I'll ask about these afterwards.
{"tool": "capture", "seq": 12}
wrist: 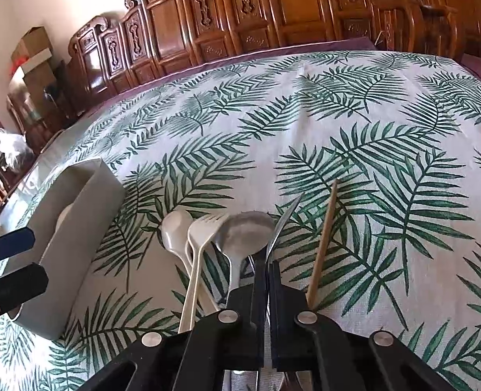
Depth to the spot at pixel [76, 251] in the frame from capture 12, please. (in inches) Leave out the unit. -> 7.7
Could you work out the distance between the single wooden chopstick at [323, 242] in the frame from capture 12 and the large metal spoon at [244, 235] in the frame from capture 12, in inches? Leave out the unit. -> 2.1
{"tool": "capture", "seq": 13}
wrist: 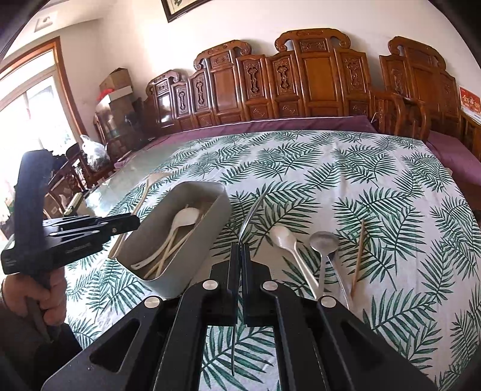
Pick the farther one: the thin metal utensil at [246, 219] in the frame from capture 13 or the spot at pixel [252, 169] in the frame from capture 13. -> spot at pixel [252, 169] in the frame from capture 13
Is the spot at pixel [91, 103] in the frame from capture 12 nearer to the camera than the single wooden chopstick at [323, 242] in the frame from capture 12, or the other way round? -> single wooden chopstick at [323, 242] in the frame from capture 12
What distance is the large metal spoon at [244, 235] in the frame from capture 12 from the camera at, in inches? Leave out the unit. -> 6.5
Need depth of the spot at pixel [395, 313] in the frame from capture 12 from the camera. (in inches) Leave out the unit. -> 4.2
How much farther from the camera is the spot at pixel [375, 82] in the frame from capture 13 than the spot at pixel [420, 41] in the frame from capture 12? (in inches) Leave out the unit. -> 14.1
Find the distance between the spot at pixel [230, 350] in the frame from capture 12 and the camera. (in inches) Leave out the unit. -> 2.6
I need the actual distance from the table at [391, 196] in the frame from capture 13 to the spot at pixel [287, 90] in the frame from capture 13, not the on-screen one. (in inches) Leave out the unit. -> 42.4
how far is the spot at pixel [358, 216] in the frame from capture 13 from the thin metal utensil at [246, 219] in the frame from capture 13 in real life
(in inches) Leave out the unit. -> 7.4
